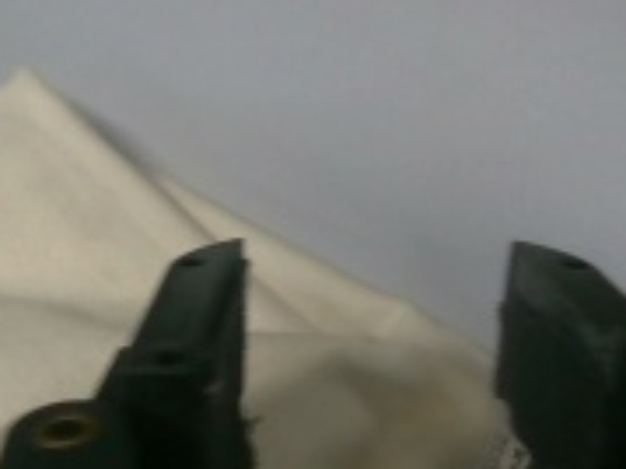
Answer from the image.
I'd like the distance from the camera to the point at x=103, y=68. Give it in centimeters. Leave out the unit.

19.5

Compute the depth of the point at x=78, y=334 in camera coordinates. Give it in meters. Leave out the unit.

0.152

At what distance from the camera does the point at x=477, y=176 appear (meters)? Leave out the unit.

0.168

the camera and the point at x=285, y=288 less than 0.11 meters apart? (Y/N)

N.

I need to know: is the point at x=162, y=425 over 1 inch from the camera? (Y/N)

Y.

